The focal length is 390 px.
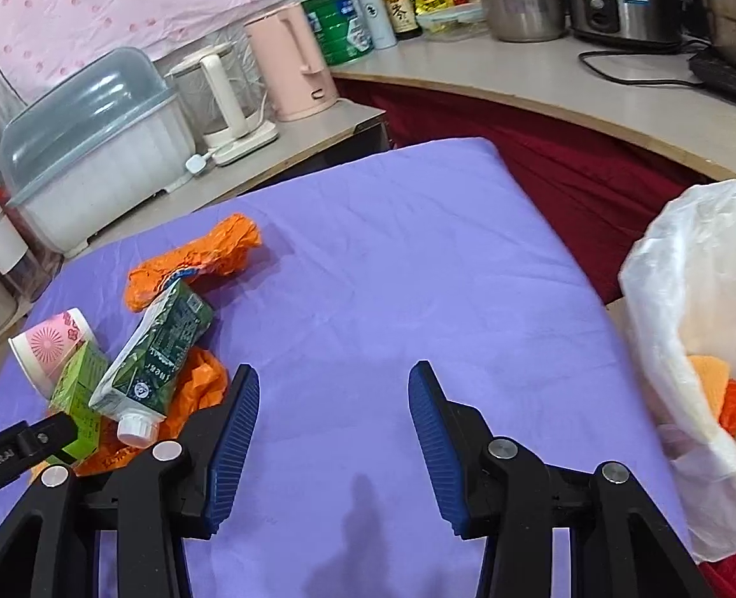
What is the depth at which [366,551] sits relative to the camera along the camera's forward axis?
0.563 feet

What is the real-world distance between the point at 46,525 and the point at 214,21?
3.225 ft

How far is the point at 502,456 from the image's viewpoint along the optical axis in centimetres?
7.6

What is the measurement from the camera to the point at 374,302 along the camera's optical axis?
29.3cm

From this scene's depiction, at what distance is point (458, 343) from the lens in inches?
9.82

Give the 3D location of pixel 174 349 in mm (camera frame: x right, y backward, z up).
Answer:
(-133, -248, -36)

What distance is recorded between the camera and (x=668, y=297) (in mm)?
180

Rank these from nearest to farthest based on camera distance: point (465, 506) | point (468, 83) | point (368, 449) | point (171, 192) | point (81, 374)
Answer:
point (465, 506)
point (368, 449)
point (81, 374)
point (468, 83)
point (171, 192)

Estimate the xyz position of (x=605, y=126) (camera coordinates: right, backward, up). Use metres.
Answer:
(0.257, -0.336, 0.177)

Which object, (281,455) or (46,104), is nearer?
(281,455)

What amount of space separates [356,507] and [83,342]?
0.973ft

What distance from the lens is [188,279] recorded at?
30.9 cm

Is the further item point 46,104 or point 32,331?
point 46,104

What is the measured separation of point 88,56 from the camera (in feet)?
1.897

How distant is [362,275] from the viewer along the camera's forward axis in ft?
1.045

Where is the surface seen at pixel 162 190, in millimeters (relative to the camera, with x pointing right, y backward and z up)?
(-402, -682, 211)

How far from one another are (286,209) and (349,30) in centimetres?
62.0

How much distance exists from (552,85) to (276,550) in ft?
1.859

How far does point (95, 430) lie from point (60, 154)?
0.600 m

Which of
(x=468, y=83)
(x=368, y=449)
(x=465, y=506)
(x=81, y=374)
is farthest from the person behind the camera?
(x=468, y=83)

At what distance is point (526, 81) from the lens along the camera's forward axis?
1.481 ft

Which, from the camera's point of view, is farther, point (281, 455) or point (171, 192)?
point (171, 192)
